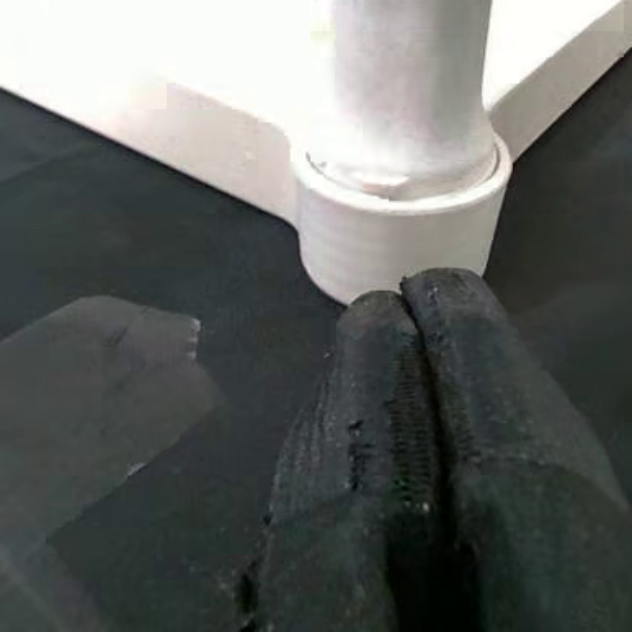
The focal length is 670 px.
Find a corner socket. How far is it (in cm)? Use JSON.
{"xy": [399, 218], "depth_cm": 13.4}
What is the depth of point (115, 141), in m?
0.229
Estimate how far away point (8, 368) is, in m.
0.145
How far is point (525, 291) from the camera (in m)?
0.167
